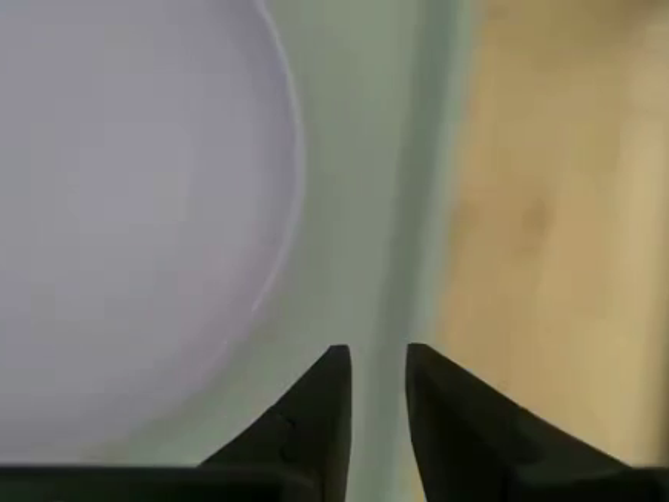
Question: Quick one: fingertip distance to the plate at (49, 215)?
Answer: About 183 millimeters.

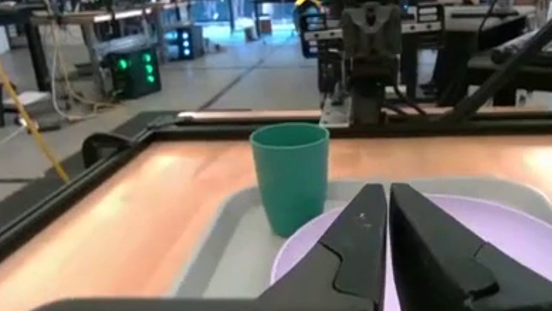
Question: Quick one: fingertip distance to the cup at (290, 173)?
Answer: About 342 millimeters.

